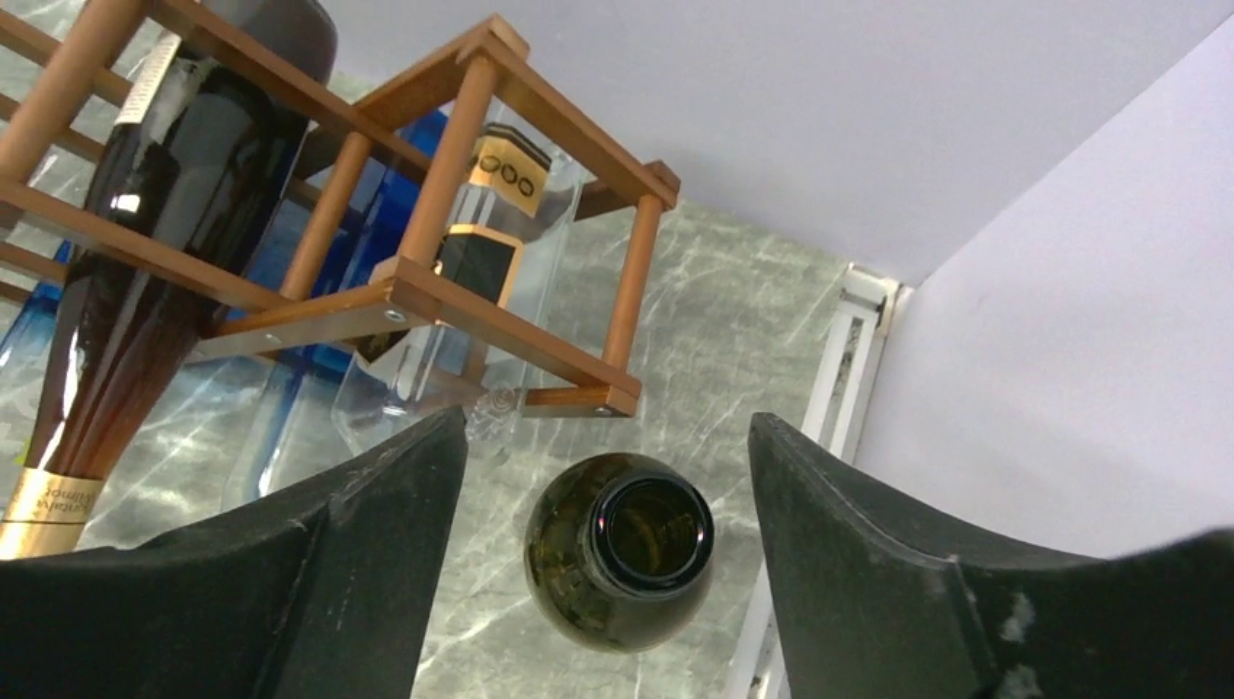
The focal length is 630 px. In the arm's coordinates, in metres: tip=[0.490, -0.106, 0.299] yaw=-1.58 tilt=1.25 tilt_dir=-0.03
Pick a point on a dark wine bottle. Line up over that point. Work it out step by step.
Dark wine bottle: at (619, 545)
Spot straight below the gripper: (594, 485)
Gap right in the image ≈ 0.009 m
Gap up in the image ≈ -0.022 m
Image right, in the arm's axes = (cos(yaw), sin(yaw)) = (cos(-1.58), sin(-1.58)) = (-0.009, -1.000)
Image up, in the arm's axes = (-sin(yaw), cos(yaw)) = (1.000, -0.009)
Move = gap right × image right + gap up × image up = 0.009 × (-0.009, -1.000) + (-0.022) × (1.000, -0.009) = (-0.022, -0.009) m
New position = tip + move = (0.490, -0.106) + (-0.022, -0.009) = (0.468, -0.115) m
Length of the move = √((-0.022)² + (-0.009)²) = 0.024 m
Lined up already (within 0.02 m)? 0.024 ≥ 0.02, so no
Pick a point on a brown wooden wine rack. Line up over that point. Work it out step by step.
Brown wooden wine rack: at (473, 72)
Spot straight below the gripper: (594, 485)
Gap right in the image ≈ -0.053 m
Gap up in the image ≈ 0.158 m
Image right, in the arm's axes = (cos(yaw), sin(yaw)) = (cos(-1.58), sin(-1.58)) = (-0.009, -1.000)
Image up, in the arm's axes = (-sin(yaw), cos(yaw)) = (1.000, -0.009)
Move = gap right × image right + gap up × image up = -0.053 × (-0.009, -1.000) + 0.158 × (1.000, -0.009) = (0.158, 0.052) m
New position = tip + move = (0.490, -0.106) + (0.158, 0.052) = (0.648, -0.054) m
Length of the move = √(0.158² + 0.052²) = 0.166 m
Lined up already (within 0.02 m)? 0.166 ≥ 0.02, so no
